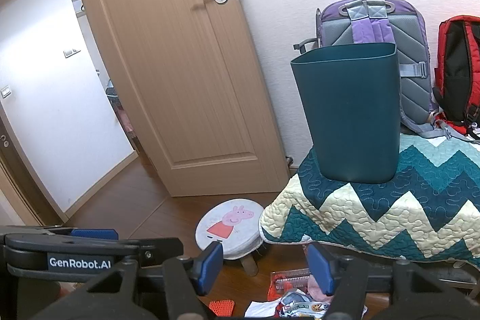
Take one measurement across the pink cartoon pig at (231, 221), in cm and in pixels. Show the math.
Physical size ≈ 15.4 cm
Edge pixels: (215, 235), (245, 209)
Size in pixels = √((245 - 215)² + (235 - 209)²) = 40 px
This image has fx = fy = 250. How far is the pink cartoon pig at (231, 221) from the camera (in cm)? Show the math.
Distance = focal length × physical size / size in pixels = 250 × 15.4 / 40 = 96.2 cm
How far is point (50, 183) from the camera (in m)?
1.657
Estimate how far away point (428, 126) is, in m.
0.654
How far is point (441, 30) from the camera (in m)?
0.528
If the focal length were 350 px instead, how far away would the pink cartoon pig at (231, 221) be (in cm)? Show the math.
Distance = focal length × physical size / size in pixels = 350 × 15.4 / 40 = 134.8 cm
